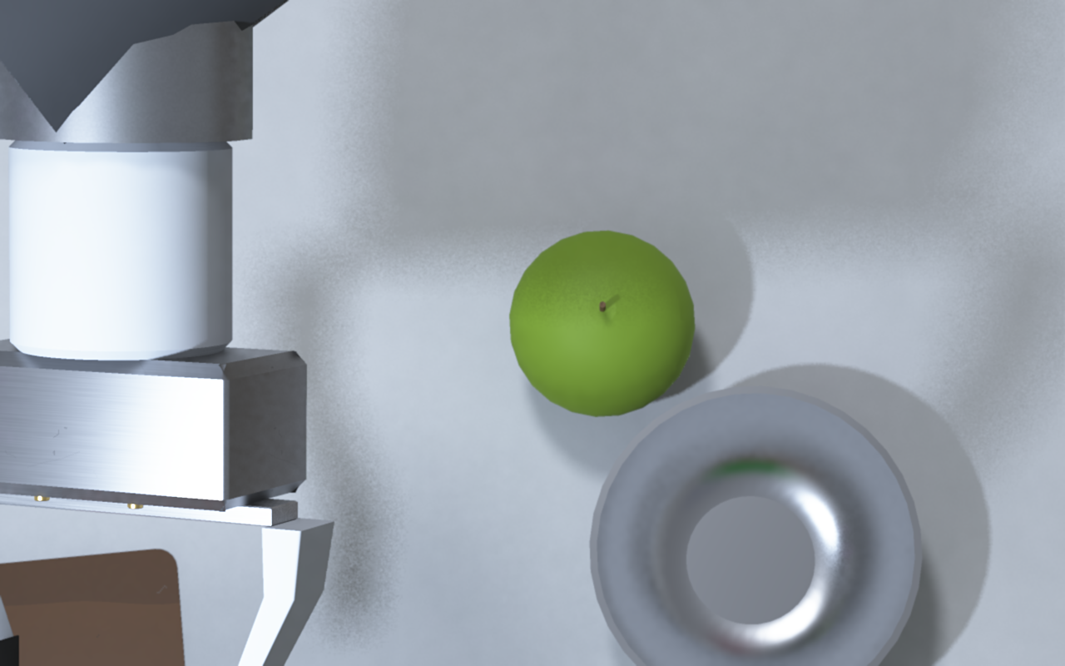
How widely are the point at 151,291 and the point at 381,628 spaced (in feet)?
1.311

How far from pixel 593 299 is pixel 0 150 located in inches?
10.85

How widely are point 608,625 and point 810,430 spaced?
0.119m

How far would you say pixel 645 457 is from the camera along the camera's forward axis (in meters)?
1.355

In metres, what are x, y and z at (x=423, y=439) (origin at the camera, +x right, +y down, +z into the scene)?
(-0.046, 0.045, 1.390)

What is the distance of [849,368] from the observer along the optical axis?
1.392 meters

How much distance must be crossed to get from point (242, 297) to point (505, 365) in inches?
4.56

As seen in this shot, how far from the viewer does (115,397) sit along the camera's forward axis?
39.79 inches

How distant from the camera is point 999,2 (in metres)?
1.417

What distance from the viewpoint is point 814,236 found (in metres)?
1.401

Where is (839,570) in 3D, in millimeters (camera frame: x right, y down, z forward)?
(128, 99, 1372)

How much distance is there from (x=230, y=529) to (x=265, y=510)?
1.234 ft

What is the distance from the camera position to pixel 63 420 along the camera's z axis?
1019 mm

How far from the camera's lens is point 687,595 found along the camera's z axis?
4.504 ft

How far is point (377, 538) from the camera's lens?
4.539ft

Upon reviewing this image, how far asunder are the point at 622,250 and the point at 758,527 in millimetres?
134

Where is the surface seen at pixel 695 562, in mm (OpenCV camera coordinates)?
(68, 96, 1375)

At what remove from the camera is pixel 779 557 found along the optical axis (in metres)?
1.375
